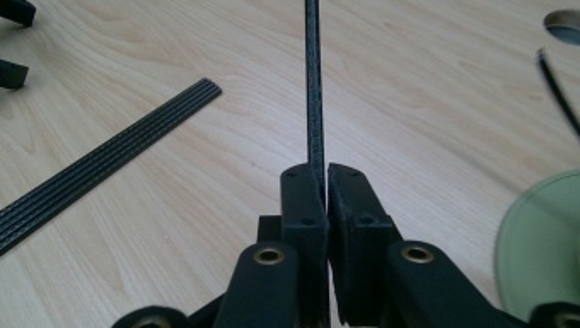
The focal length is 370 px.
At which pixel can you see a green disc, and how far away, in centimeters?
(534, 245), 21.1 centimeters

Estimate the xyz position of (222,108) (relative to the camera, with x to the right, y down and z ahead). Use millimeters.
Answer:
(-53, -43, 291)

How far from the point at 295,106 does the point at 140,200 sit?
0.13 metres

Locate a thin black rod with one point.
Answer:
(313, 65)

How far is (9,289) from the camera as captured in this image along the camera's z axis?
22.0 cm

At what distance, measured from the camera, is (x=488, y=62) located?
0.30 m

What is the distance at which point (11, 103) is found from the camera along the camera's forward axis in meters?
0.31

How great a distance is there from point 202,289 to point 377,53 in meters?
0.23

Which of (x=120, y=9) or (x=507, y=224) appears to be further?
(x=120, y=9)

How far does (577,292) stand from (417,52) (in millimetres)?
204

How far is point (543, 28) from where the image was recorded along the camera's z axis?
1.039ft

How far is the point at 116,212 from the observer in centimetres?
24.4

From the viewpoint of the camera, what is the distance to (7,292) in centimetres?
21.9

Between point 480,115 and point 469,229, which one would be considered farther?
point 480,115

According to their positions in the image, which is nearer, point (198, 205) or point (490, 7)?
point (198, 205)

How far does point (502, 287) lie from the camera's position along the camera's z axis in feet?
0.66

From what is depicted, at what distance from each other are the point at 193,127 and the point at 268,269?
232 mm

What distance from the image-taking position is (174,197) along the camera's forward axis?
0.25 m

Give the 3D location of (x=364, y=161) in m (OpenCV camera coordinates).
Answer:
(0.051, -0.002, 0.254)
